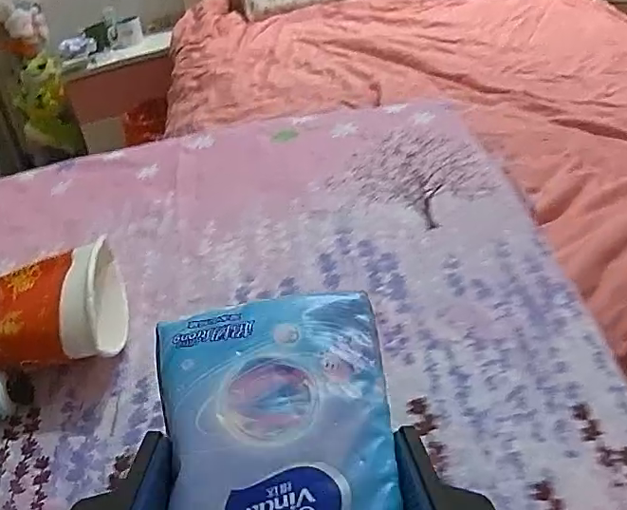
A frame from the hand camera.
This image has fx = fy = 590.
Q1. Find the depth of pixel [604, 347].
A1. 24.5 cm.

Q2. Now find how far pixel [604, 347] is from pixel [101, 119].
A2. 203.0 cm.

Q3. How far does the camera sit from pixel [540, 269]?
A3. 29.3 cm.

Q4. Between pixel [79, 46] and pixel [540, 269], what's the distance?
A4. 200.2 cm.

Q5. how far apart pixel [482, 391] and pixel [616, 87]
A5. 119.3 cm.

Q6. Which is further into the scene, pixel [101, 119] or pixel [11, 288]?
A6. Pixel [101, 119].

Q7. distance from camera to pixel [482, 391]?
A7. 23.4 cm.

